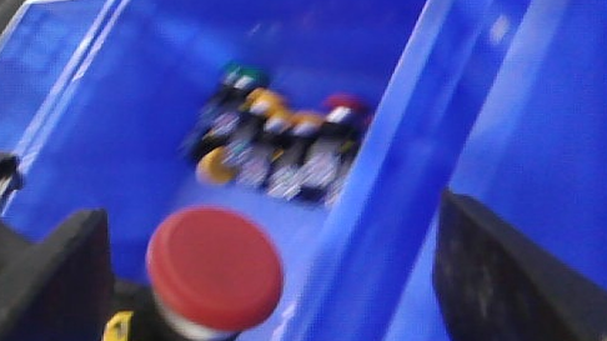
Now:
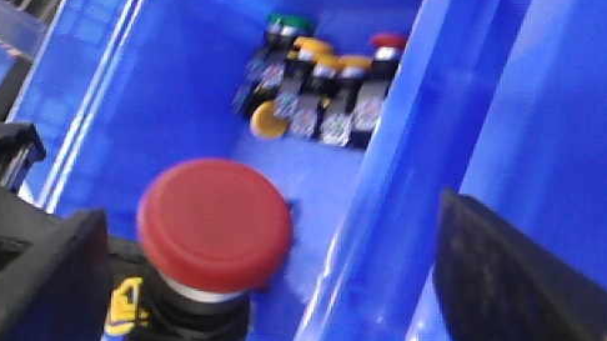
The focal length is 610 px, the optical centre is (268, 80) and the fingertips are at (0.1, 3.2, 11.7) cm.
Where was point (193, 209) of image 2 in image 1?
[196, 246]
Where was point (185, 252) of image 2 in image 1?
[189, 285]
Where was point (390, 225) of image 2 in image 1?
[350, 279]
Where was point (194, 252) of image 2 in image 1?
[197, 286]
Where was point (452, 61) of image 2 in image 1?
[414, 133]
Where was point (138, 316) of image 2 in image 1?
out of view
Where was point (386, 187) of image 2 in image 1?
[349, 244]
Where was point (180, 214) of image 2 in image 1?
[186, 253]
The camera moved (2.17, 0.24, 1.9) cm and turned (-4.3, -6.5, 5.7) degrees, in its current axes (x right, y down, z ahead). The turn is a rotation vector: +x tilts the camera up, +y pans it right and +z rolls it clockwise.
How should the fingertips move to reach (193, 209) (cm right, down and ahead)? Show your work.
In image 1: (196, 246)
Lens distortion: small
Corrected for the turn = (196, 246) rotated by (4.3, 6.5, -5.7) degrees = (280, 200)
Shift in x = 280 − 193 = 87 px
Pixels from centre = 280 − 268 = 12 px
Depth = (focal length × move right − pixels from centre × move ahead) ÷ shift = (610 × 2.17 − 12 × 1.9) ÷ 87 = (1323.7 − 22.8) ÷ 87 = 1300.9 ÷ 87 = 15.0 cm
Right of the camera = (x − centre x) × depth ÷ focal length = (193 − 268) × 15.0 ÷ 610 = -1.8 cm
Down from the camera = (y − centre y) × depth ÷ focal length = (209 − 80) × 15.0 ÷ 610 = 3.2 cm
From the fingertips = (right, down, depth) − fingertips = (-1.8, 3.2, 15.0) − (0.1, 3.2, 11.7) = (-1.9, 0.0, 3.3) cm
Would the fingertips close on that exact spot? no
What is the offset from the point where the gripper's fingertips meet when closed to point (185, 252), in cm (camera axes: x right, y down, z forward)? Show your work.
In image 1: (189, 285)
Lens distortion: small
Corrected for the turn = (189, 285) rotated by (4.3, 6.5, -5.7) degrees = (277, 237)
Shift in x = 277 − 185 = 92 px
Pixels from centre = 277 − 268 = 9 px
Depth = (focal length × move right − pixels from centre × move ahead) ÷ shift = (610 × 2.17 − 9 × 1.9) ÷ 92 = (1323.7 − 17.1) ÷ 92 = 1306.6 ÷ 92 = 14.2 cm
Right of the camera = (x − centre x) × depth ÷ focal length = (185 − 268) × 14.2 ÷ 610 = -1.9 cm
Down from the camera = (y − centre y) × depth ÷ focal length = (252 − 80) × 14.2 ÷ 610 = 4.0 cm
From the fingertips = (right, down, depth) − fingertips = (-1.9, 4.0, 14.2) − (0.1, 3.2, 11.7) = (-2.0, 0.8, 2.5) cm
Would the fingertips close on that exact spot? no
